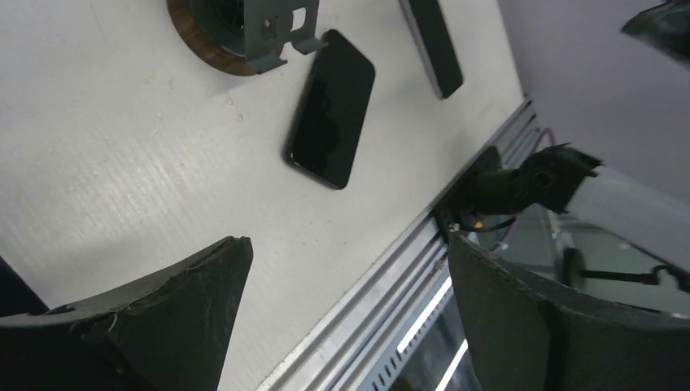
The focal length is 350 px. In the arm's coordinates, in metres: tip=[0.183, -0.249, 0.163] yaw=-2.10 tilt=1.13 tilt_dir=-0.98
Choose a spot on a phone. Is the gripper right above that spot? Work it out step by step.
Phone: at (331, 112)
Where the gripper would land: (211, 234)
Offset right in the picture ≈ 0.106 m
Offset up in the picture ≈ 0.113 m
Picture right, in the arm's axes = (cos(yaw), sin(yaw)) = (cos(-2.10), sin(-2.10)) = (-0.505, -0.863)
Picture up, in the arm's axes = (-sin(yaw), cos(yaw)) = (0.863, -0.505)
Move = offset right * picture right + offset up * picture up = 0.106 * (-0.505, -0.863) + 0.113 * (0.863, -0.505) = (0.044, -0.149) m
New position = tip + move = (0.183, -0.249) + (0.044, -0.149) = (0.227, -0.398) m
Length of the move = sqrt(0.044^2 + (-0.149)^2) = 0.155 m
Lined up (within 0.02 m)? 0.155 >= 0.02, so no
